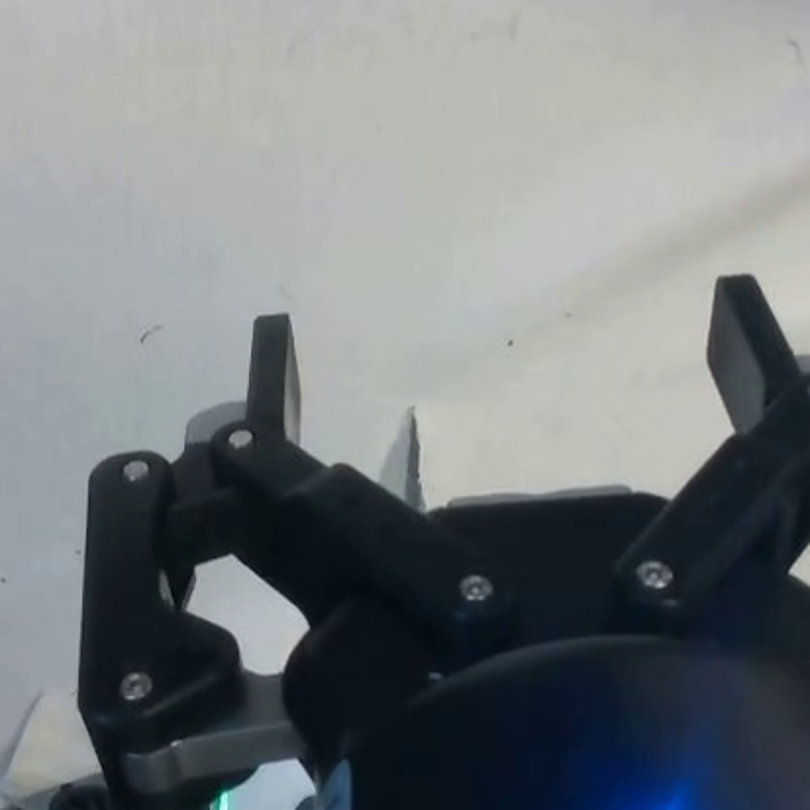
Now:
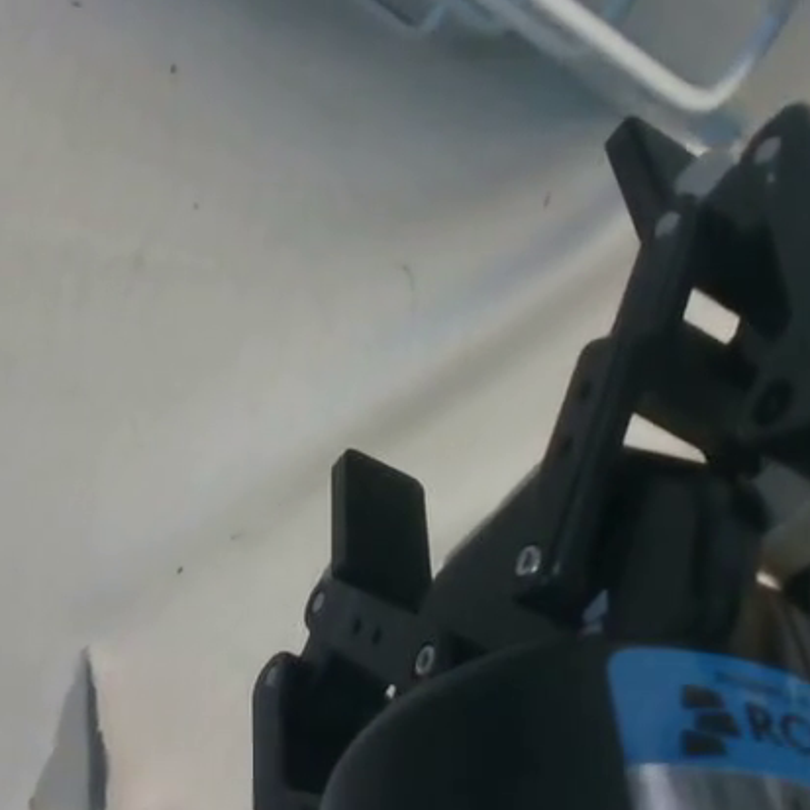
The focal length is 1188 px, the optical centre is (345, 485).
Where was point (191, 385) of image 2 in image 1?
[549, 161]
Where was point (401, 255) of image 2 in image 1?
[795, 31]
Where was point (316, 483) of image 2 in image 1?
[661, 269]
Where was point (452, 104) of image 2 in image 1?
out of view
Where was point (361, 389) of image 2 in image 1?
[726, 174]
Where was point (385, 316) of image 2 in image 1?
[766, 97]
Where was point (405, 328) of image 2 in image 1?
[785, 111]
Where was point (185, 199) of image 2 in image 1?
out of view
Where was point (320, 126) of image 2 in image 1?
out of view
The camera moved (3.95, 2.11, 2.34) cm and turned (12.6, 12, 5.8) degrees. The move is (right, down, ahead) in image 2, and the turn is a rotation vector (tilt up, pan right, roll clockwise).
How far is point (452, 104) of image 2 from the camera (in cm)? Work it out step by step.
Match in image 1: out of view, so can't triangulate
Depth by eye ≈ 55.5 cm
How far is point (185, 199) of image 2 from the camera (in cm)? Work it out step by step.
Match in image 1: out of view, so can't triangulate
Depth by eye ≈ 54.9 cm
